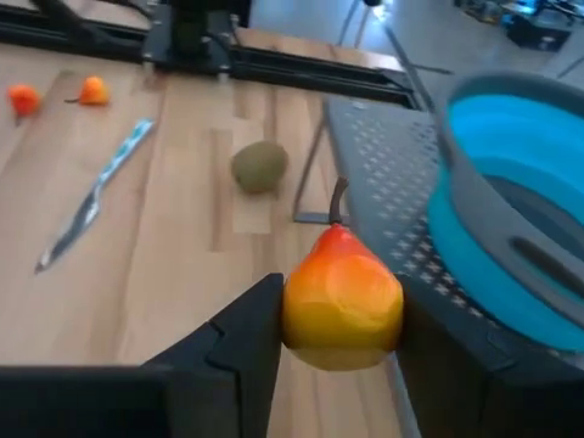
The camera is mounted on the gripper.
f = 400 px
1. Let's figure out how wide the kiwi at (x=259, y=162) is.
6.5 cm
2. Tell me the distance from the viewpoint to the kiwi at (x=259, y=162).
43.7 cm
